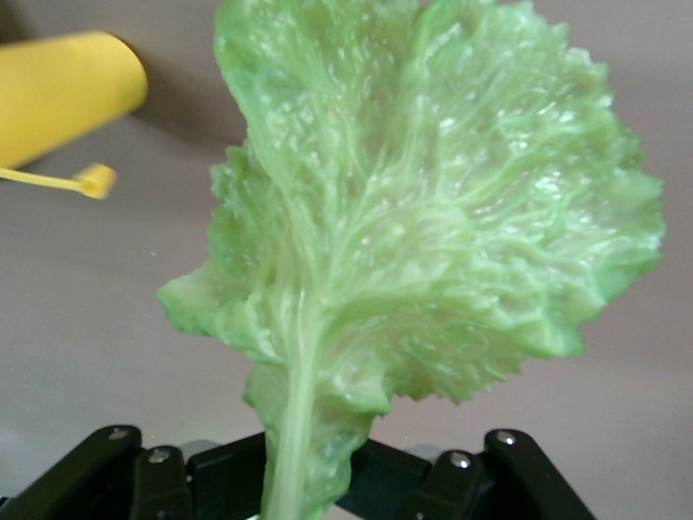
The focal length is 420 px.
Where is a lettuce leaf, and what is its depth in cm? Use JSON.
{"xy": [423, 228], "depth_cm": 8.1}
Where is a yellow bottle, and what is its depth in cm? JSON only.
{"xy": [65, 93], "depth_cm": 21.3}
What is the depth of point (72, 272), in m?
0.395
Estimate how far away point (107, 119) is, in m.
0.251
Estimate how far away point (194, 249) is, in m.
0.356
